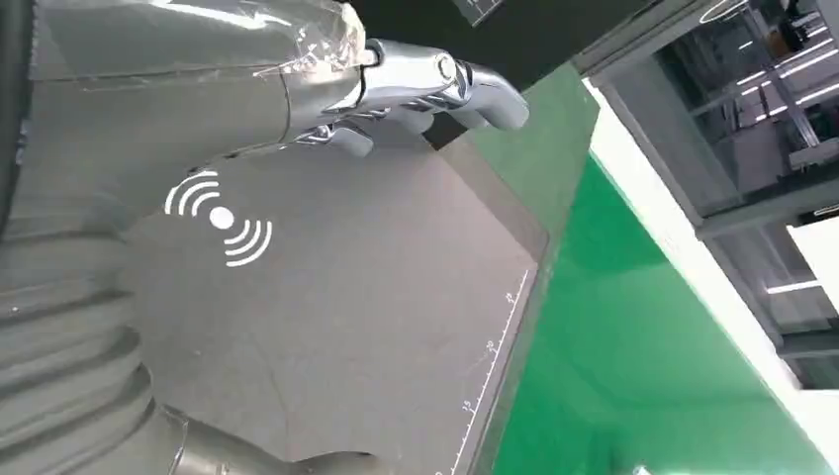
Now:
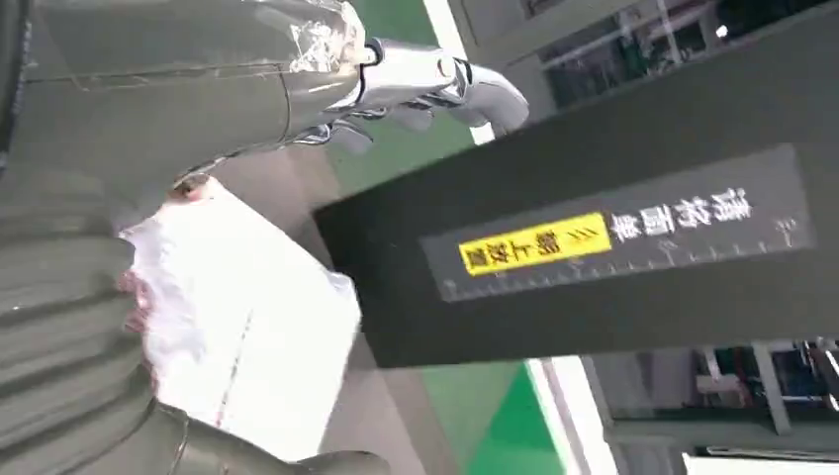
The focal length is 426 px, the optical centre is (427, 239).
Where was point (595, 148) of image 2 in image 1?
out of view
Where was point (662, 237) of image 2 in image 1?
out of view
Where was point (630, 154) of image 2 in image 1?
out of view
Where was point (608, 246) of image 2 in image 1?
out of view
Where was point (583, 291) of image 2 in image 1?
out of view
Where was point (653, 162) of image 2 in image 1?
out of view
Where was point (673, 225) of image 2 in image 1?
out of view
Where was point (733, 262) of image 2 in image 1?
out of view
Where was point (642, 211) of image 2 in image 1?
out of view
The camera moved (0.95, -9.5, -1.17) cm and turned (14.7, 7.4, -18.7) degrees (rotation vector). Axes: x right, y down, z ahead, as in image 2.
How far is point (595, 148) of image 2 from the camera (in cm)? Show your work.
Match in image 1: out of view, so can't triangulate
Depth by eye ≈ 21.7 cm
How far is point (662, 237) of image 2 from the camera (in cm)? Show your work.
Match in image 1: out of view, so can't triangulate
Depth by eye ≈ 21.5 cm
